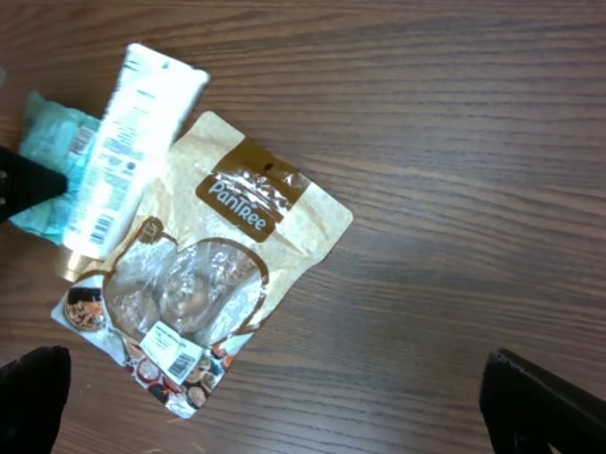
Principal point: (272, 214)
Prompt: Where is the pasta packet located with respect to the camera? Answer as x, y, z in cm, with axes x right, y up, z forward.
Response: (-2.6, -0.8, 34.7)

Prompt: Give the white barcode label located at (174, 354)'s coordinates in the camera frame, in cm, with axes x right, y up, z forward.
Response: (-8.3, -11.9, 36.4)

